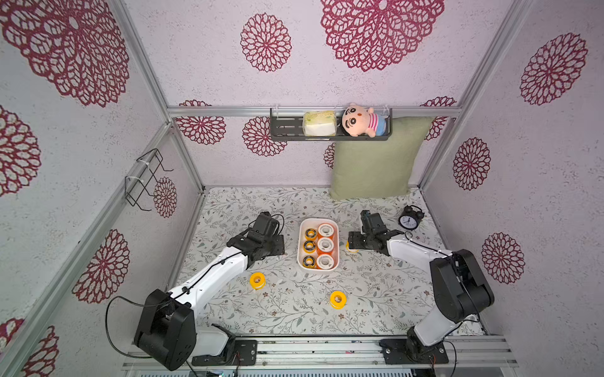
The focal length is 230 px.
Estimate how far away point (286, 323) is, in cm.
81.7
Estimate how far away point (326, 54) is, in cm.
81.2
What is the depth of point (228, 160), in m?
1.156
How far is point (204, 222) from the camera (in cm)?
109.3
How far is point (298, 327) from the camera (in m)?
0.810
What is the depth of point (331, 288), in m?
0.896
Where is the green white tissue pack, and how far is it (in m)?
(316, 123), 0.919 m
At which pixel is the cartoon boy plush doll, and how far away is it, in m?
(357, 121), 0.857 m
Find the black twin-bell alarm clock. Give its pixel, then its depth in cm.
(411, 215), 102.5 cm
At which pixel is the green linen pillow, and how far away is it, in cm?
(361, 168), 103.5 cm
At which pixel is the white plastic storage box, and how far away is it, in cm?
(304, 224), 102.1 cm
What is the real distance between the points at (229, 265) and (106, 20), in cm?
79.2
